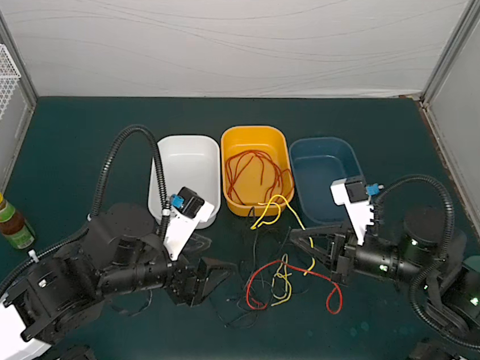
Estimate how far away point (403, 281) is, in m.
0.570
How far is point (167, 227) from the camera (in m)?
0.544
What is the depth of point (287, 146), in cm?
104.6
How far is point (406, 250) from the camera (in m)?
0.536
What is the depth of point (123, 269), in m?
0.499
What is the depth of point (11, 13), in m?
1.041
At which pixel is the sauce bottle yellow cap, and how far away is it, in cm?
(9, 223), 84.0 cm
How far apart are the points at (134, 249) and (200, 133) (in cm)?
59.3
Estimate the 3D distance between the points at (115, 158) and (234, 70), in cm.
74.7
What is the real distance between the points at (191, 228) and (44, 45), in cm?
78.6
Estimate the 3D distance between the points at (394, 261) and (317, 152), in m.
0.527
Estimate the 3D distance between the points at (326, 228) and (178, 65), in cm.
68.8
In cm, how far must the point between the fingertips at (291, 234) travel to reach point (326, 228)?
5.7
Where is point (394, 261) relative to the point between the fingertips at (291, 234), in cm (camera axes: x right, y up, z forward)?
12.7, -1.7, -8.5
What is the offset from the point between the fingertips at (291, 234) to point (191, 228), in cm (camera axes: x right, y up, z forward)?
-15.3, 3.2, -9.8
